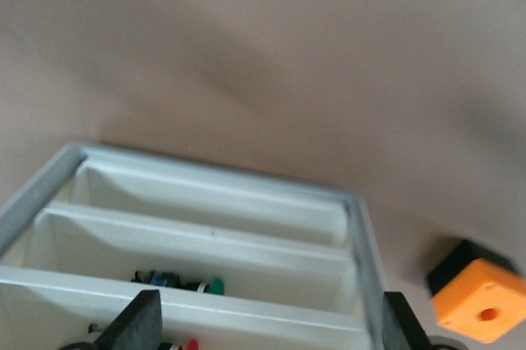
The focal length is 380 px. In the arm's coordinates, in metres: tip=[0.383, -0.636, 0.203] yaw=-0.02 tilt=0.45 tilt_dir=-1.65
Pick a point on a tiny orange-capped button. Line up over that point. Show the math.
Tiny orange-capped button: pixel (486, 299)
Going straight down, the gripper lands at: (288, 118)
Offset right in the picture ≈ 0.197 m
Offset up in the picture ≈ -0.174 m
Picture right, in the arm's axes = (cos(yaw), sin(yaw)) = (cos(-0.02), sin(-0.02)) = (1.000, -0.020)
Picture up, in the arm's axes = (-sin(yaw), cos(yaw)) = (0.020, 1.000)
Move = offset right × picture right + offset up × picture up = 0.197 × (1.000, -0.020) + (-0.174) × (0.020, 1.000) = (0.194, -0.178) m
Goal = tip + move = (0.383, -0.636) + (0.194, -0.178) = (0.577, -0.814) m
Length of the move = √(0.194² + (-0.178)²) = 0.263 m
Lined up to begin with (within 0.02 m)? 0.263 ≥ 0.02, so no
